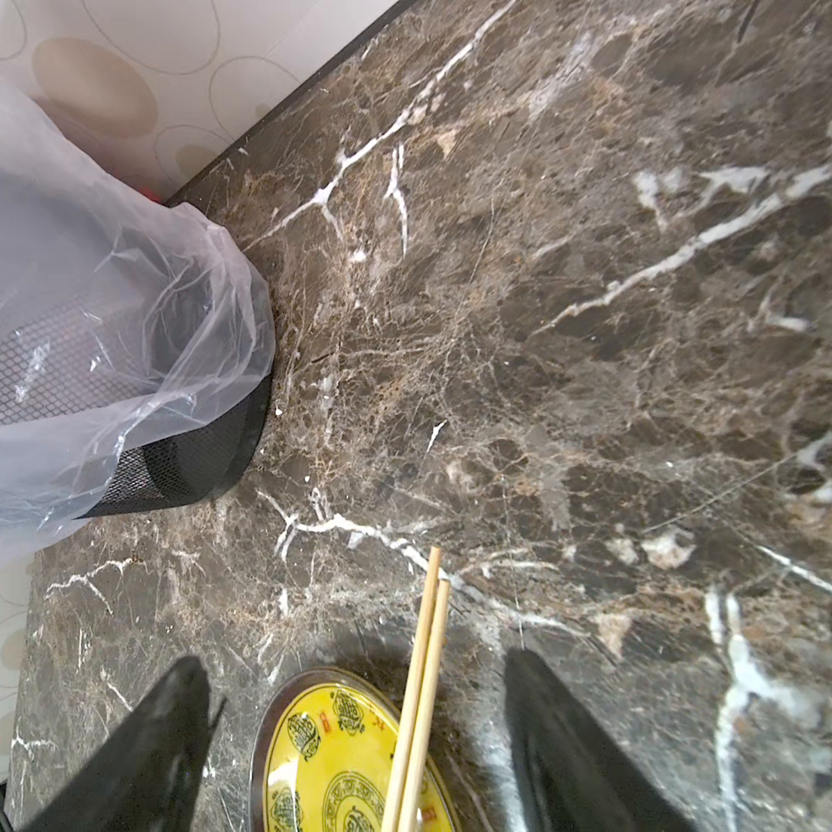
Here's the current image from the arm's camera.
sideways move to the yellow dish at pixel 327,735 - 1.7 centimetres to the left.
